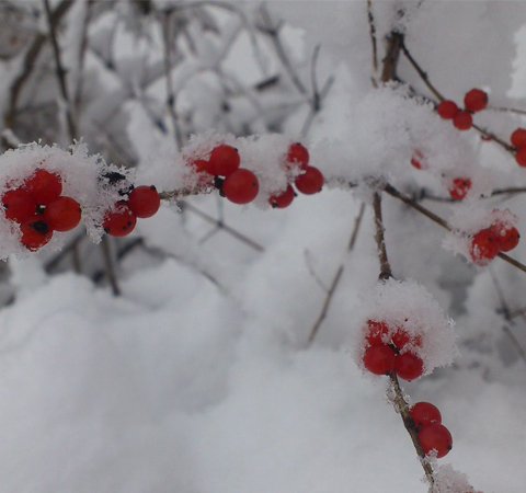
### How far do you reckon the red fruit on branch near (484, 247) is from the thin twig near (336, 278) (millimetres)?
About 67 mm.

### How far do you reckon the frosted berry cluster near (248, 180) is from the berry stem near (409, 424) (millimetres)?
About 61 mm.

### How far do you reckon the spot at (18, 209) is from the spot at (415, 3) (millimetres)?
About 127 mm.

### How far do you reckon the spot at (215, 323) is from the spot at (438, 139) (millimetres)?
About 106 mm.

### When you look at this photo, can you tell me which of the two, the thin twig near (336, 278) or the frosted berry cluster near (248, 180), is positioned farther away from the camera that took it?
My answer is the thin twig.

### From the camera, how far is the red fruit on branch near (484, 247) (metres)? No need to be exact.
About 0.16 m.

